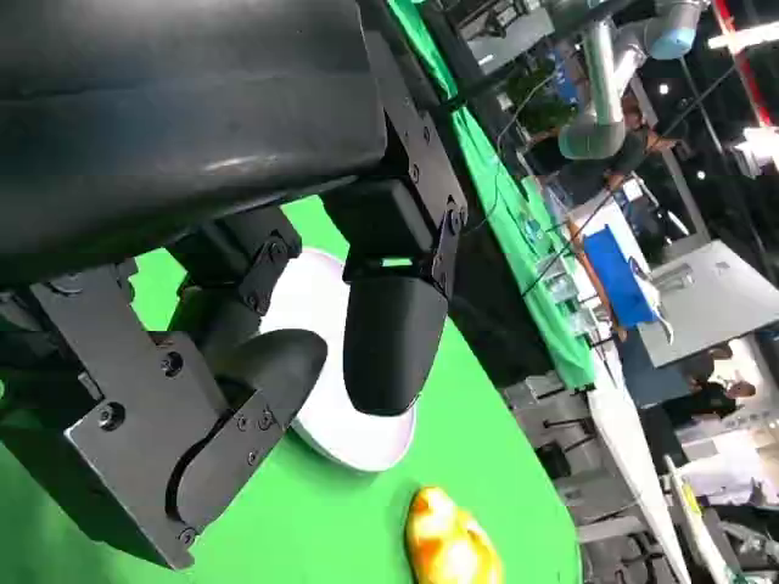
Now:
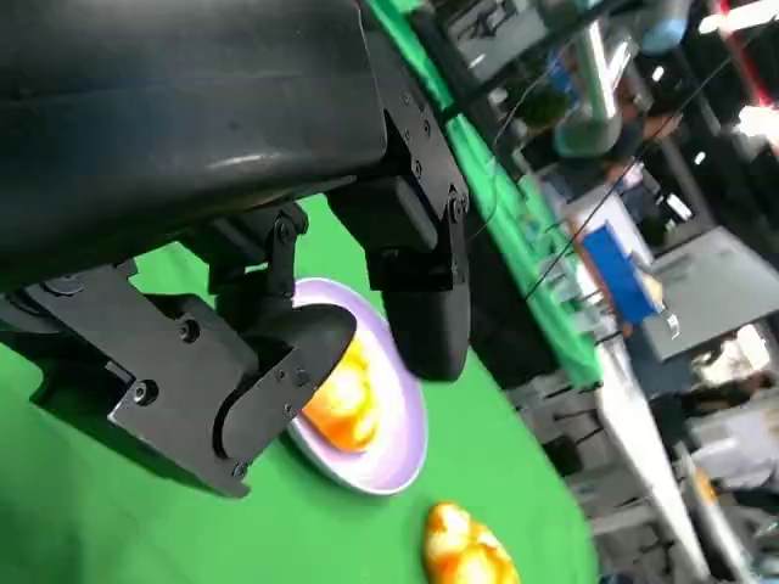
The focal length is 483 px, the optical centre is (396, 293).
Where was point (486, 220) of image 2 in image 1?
[487, 214]
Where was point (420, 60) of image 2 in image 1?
[428, 50]
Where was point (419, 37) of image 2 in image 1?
[428, 28]
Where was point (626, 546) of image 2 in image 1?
[608, 557]
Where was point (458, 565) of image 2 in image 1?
[442, 549]
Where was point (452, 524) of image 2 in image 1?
[437, 508]
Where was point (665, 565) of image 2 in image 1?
[646, 579]
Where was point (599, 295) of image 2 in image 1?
[595, 300]
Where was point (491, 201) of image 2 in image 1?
[491, 197]
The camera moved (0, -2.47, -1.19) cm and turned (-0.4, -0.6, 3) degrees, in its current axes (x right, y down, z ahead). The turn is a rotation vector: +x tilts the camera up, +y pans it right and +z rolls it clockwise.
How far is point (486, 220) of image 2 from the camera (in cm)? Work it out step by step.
Match in image 1: (487, 214)
Lens distortion: small
With the camera's turn undone = (487, 214) rotated by (0.4, 0.6, -3) degrees = (488, 206)
Disparity in y = 206 - 220 = -14 px
Pixels from centre = 206 - 293 = -87 px
Depth = (focal length · move down - pixels from centre · move ahead) / disparity = (483 · (-2.47) - (-87) · (-1.19)) / (-14) = (-1193.01 - 103.53) / (-14) = -1296.54 / (-14) = 92.6 cm
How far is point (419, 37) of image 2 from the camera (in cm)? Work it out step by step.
Match in image 1: (428, 28)
Lens distortion: small
With the camera's turn undone = (428, 28) rotated by (0.4, 0.6, -3) degrees = (419, 22)
Disparity in y = 22 - 37 = -15 px
Pixels from centre = 22 - 293 = -271 px
Depth = (focal length · move down - pixels from centre · move ahead) / disparity = (483 · (-2.47) - (-271) · (-1.19)) / (-15) = (-1193.01 - 322.49) / (-15) = -1515.5 / (-15) = 101.0 cm
